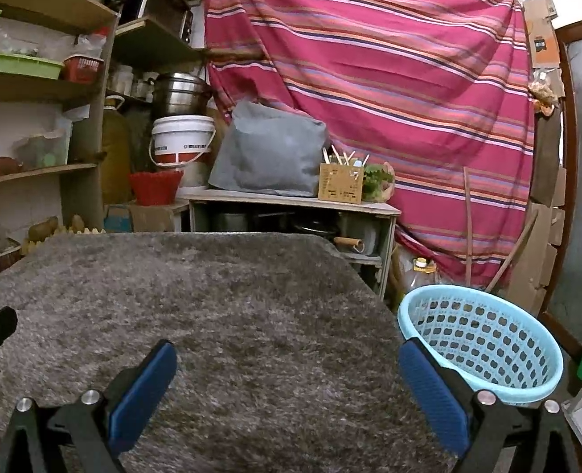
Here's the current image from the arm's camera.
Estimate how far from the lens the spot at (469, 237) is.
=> Its depth is about 1245 millimetres.
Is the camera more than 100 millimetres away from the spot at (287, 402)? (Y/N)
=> Y
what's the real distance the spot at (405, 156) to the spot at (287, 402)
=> Roughly 1289 millimetres in a straight line.
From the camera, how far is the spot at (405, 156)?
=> Looks like 1218 millimetres.
